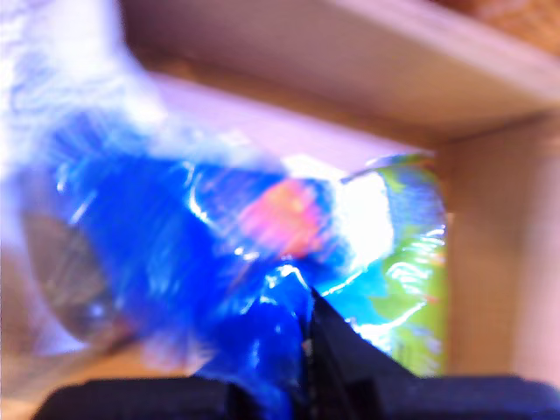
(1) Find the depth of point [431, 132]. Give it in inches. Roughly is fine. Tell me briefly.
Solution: From the lens, point [431, 132] is about 7 inches away.
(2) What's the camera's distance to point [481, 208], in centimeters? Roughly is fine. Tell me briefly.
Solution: The estimated depth of point [481, 208] from the camera is 17 centimeters.
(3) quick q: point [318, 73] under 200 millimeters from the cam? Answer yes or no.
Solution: Yes
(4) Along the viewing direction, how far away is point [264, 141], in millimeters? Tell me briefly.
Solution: From where the picture was taken, point [264, 141] is about 169 millimeters away.
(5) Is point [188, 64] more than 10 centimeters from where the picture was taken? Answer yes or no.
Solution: Yes
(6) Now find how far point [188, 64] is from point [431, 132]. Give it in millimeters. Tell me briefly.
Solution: The estimated distance from point [188, 64] to point [431, 132] is 113 millimeters.
